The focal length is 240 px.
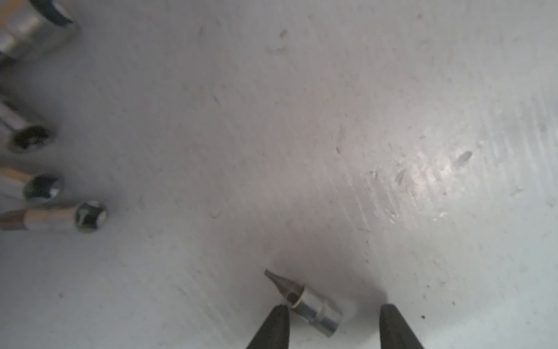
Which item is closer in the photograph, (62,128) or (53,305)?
(62,128)

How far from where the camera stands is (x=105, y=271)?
0.10m

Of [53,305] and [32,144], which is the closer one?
[32,144]

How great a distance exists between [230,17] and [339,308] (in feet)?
0.33

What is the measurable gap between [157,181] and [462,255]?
0.11 m

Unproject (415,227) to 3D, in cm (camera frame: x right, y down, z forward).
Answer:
(4.8, 1.7, 7.8)

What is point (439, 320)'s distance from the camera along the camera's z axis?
3.40 inches

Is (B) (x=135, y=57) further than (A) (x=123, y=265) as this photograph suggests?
No

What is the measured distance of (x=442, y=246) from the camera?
78 millimetres

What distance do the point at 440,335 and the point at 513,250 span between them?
4.2 cm

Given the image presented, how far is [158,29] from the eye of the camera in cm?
7.4

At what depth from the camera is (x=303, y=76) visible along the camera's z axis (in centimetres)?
7.1

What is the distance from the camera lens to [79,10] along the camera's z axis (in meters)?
0.08

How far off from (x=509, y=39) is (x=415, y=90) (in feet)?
0.09

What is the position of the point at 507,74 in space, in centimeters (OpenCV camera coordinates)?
(6.7, -2.8, 6.0)

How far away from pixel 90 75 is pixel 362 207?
0.09 meters

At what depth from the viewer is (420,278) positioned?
83 millimetres

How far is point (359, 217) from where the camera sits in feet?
0.26

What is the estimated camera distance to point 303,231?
0.277 feet

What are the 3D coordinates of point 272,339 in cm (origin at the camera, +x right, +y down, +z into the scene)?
(-0.1, 4.7, 7.4)

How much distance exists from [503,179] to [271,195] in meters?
0.08
